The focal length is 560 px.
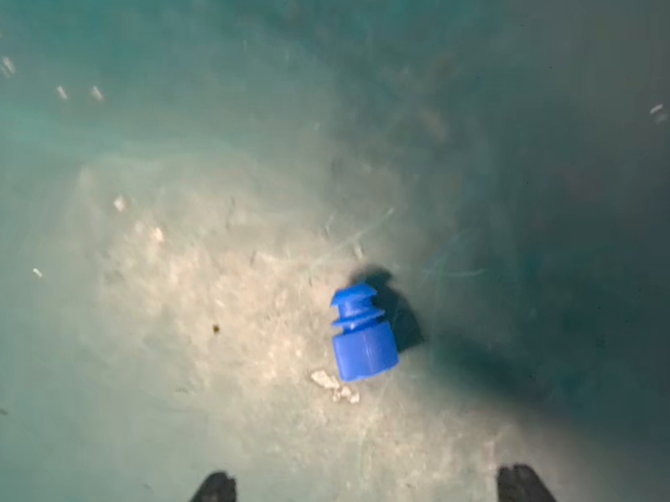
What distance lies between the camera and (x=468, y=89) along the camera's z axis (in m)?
0.142

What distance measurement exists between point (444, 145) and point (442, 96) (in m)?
0.012

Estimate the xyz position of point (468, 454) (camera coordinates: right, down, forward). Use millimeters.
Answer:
(35, 49, 152)

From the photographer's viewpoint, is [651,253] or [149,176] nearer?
[651,253]

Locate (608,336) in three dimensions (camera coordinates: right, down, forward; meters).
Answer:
(0.068, 0.019, 0.140)

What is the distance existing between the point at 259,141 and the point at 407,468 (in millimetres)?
93

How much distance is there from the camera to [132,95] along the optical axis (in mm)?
167

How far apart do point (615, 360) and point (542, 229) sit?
0.035m

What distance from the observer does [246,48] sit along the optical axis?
15.7 cm

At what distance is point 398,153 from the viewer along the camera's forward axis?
0.148 metres

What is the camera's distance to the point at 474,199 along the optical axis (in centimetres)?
14.5

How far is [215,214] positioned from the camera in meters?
0.164

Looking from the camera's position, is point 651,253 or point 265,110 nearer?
point 651,253

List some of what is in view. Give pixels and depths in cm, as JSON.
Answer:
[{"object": "blue stopper", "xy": [361, 332], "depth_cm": 14.6}]

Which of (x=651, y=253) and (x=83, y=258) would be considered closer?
(x=651, y=253)

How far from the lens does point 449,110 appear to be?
0.472 feet

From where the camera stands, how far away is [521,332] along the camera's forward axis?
0.476 feet

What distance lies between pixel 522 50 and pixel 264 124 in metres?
0.072
